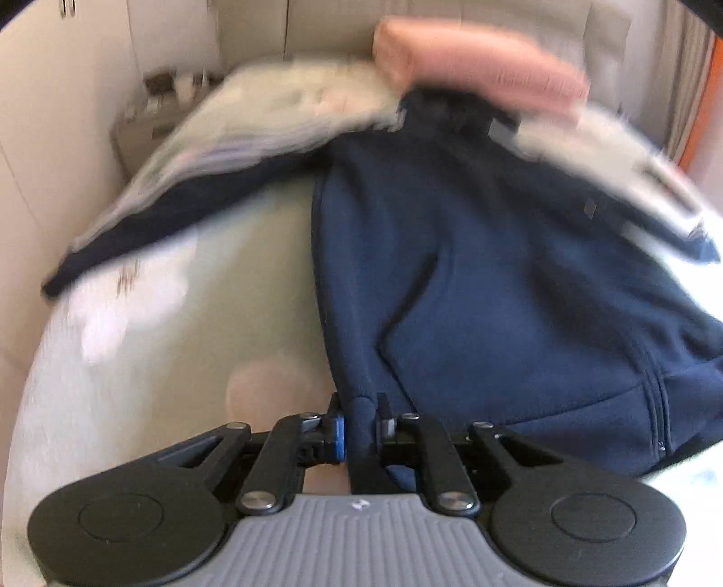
> Estimate the distance that separates the navy jacket at 475,280 and the pink pillow at 478,62. I need it in millimetres. Leave out the unit.
798
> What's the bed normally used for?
Sleeping or resting
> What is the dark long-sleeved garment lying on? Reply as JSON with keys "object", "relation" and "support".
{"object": "dark long-sleeved garment", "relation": "on", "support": "bed"}
> the depth at the navy jacket at 475,280 (millimetres)? Leave out the unit.
338
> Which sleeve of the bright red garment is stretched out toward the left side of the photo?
The garment with a sleeve stretched out to the left is navy, not red.
> How far away from the viewer does the pink pillow at 478,62 sit (millimetres)? Leave out the unit.
702
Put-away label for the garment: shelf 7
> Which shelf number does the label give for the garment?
The label says the garment goes on shelf 7.
